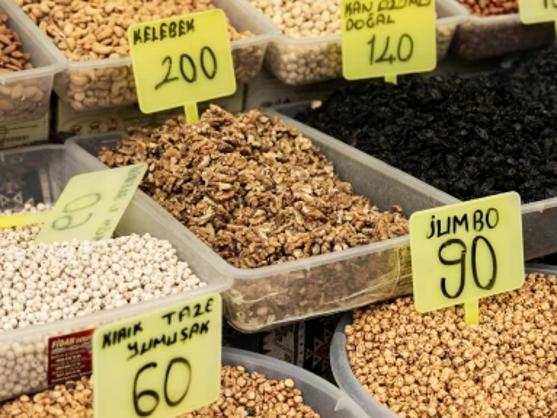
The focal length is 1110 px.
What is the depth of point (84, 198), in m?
1.56
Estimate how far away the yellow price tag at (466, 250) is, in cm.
150.7
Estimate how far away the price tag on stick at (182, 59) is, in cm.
172.0
